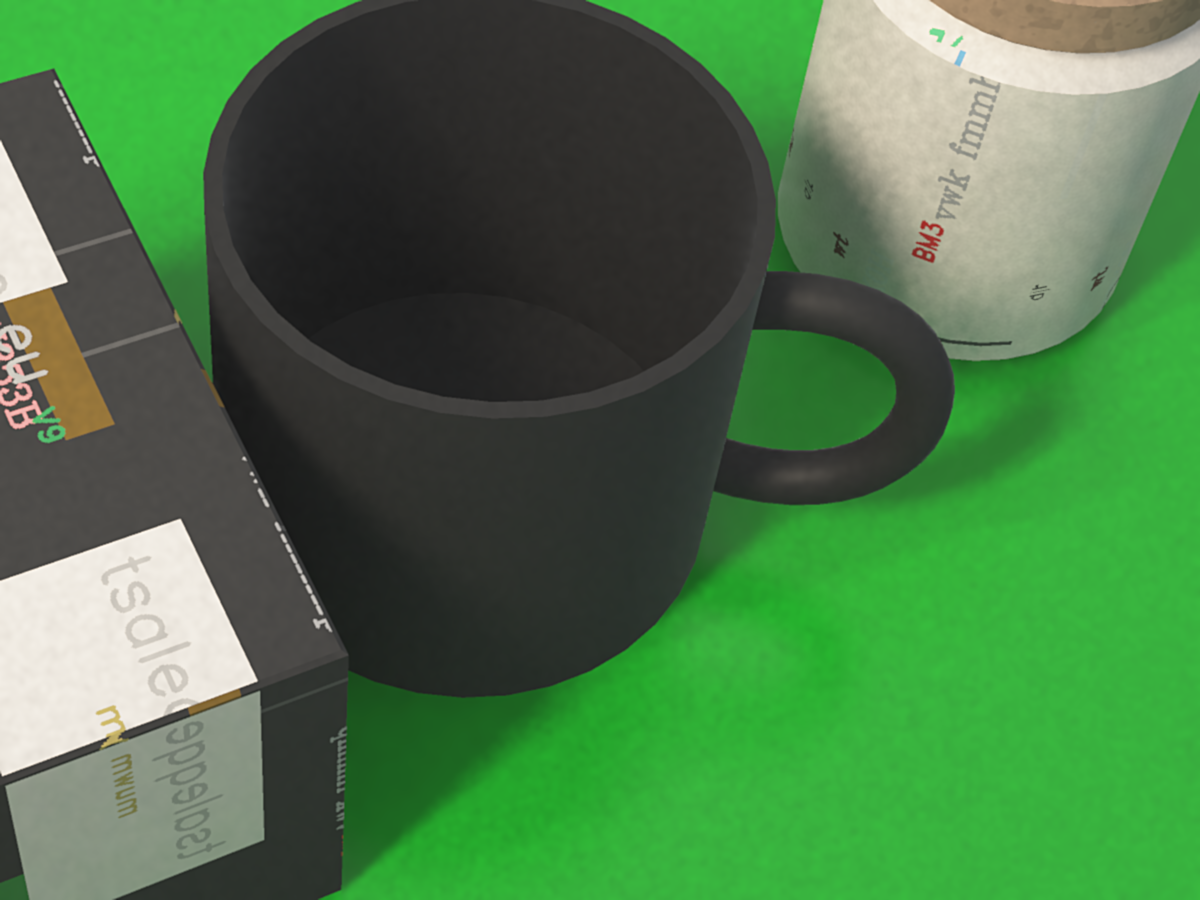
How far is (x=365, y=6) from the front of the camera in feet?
1.35

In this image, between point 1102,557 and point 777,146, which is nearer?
point 1102,557

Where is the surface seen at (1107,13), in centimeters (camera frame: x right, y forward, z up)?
(8.5, 40.9, 7.3)

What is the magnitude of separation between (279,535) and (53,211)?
7.1cm

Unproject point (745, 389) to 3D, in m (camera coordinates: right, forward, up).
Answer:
(0.029, 0.480, 0.012)

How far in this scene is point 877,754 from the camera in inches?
17.15

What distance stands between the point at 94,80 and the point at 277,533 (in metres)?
0.19

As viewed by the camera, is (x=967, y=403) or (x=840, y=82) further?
(x=967, y=403)

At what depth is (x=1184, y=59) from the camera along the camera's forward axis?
1.400 feet

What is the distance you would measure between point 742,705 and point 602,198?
96 mm

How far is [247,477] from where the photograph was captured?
0.36 meters

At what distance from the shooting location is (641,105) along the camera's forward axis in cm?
42.5

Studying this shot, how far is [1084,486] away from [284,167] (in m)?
0.17

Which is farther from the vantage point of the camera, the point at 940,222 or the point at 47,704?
the point at 940,222

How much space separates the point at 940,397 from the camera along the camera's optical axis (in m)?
0.41

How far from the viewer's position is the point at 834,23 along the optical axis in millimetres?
447

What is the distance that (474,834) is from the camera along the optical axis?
0.42 meters
